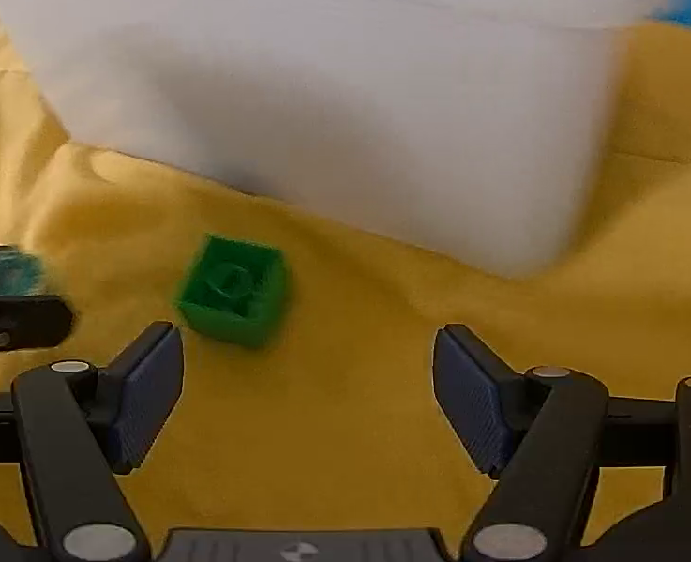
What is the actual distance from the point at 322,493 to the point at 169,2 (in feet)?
0.514

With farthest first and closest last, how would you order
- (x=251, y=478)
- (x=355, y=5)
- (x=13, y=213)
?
(x=13, y=213), (x=251, y=478), (x=355, y=5)

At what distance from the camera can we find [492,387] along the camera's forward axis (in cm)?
9.9

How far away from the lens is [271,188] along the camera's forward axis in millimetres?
259

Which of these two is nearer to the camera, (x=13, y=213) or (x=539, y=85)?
(x=539, y=85)

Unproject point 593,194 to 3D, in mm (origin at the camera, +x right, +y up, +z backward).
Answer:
(94, 31, -253)

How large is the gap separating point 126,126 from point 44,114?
6.9cm

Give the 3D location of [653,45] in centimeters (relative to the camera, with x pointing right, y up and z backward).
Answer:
(14.4, 10.4, -28.8)

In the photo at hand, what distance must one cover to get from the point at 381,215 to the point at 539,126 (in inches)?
3.15

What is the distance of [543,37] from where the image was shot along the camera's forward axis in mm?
148

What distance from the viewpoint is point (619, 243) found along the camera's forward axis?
240 mm

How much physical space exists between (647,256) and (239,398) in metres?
0.150

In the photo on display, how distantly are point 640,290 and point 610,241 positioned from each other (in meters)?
0.022

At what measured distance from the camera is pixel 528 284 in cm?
23.8

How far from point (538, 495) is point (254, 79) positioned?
170 millimetres

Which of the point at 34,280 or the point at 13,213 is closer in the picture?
the point at 34,280

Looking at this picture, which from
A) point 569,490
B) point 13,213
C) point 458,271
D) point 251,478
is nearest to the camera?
point 569,490

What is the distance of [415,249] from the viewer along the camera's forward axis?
25.0cm

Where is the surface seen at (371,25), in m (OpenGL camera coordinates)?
(0.007, 0.063, -0.166)

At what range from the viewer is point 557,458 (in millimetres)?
76

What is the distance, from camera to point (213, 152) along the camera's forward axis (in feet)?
0.844

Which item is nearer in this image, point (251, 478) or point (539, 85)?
point (539, 85)

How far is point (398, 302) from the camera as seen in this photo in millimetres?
241
